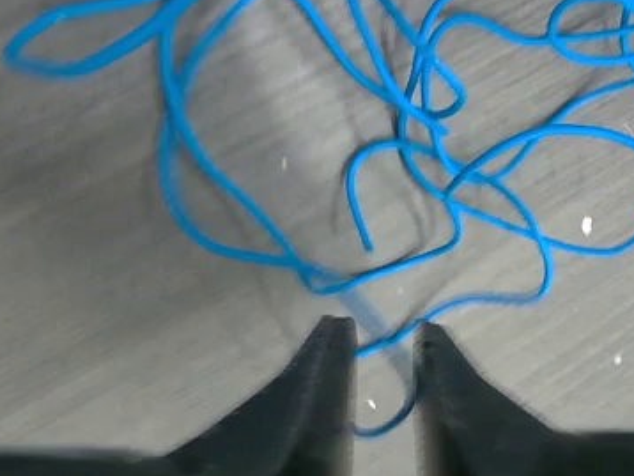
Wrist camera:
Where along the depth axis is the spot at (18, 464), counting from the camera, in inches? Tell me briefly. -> Estimated at 1.4 inches.
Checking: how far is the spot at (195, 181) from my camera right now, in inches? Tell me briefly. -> Its depth is about 5.8 inches.
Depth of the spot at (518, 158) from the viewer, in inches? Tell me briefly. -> 6.8 inches or so.
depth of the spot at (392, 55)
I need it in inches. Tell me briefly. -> Somewhere near 5.9 inches.
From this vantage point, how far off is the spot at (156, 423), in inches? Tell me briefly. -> The camera is 6.7 inches from the spot at (156, 423).
